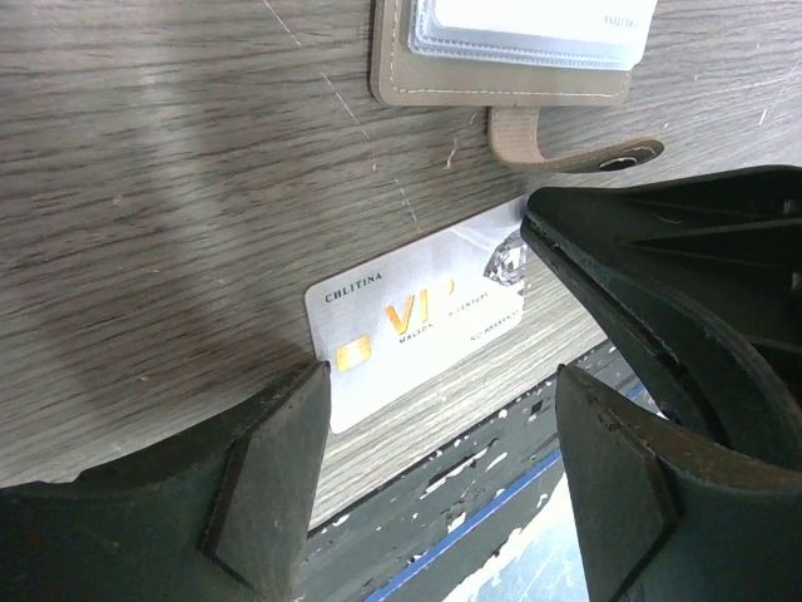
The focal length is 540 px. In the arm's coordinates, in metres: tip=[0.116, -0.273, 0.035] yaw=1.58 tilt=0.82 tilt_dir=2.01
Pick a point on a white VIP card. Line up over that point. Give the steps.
White VIP card: pixel (411, 310)
Spot straight below the gripper: (389, 335)
Gap right in the picture ≈ 0.009 m
Gap up in the picture ≈ 0.005 m
Picture right, in the arm's axes = (cos(yaw), sin(yaw)) = (cos(1.58), sin(1.58)) = (-0.009, 1.000)
Picture up, in the arm's axes = (-sin(yaw), cos(yaw)) = (-1.000, -0.009)
Move = gap right * picture right + gap up * picture up = 0.009 * (-0.009, 1.000) + 0.005 * (-1.000, -0.009) = (-0.005, 0.009) m
New position = tip + move = (0.116, -0.273) + (-0.005, 0.009) = (0.111, -0.264) m
Length of the move = sqrt((-0.005)^2 + 0.009^2) = 0.010 m
Already lined up (within 0.02 m)? 0.010 < 0.02, so yes
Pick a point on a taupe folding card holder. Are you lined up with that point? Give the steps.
Taupe folding card holder: pixel (415, 80)
Spot straight below the gripper: (389, 335)
Gap right in the picture ≈ 0.008 m
Gap up in the picture ≈ 0.072 m
Picture right, in the arm's axes = (cos(yaw), sin(yaw)) = (cos(1.58), sin(1.58)) = (-0.009, 1.000)
Picture up, in the arm's axes = (-sin(yaw), cos(yaw)) = (-1.000, -0.009)
Move = gap right * picture right + gap up * picture up = 0.008 * (-0.009, 1.000) + 0.072 * (-1.000, -0.009) = (-0.072, 0.007) m
New position = tip + move = (0.116, -0.273) + (-0.072, 0.007) = (0.044, -0.266) m
Length of the move = sqrt((-0.072)^2 + 0.007^2) = 0.072 m
Lined up (within 0.02 m)? 0.072 >= 0.02, so no
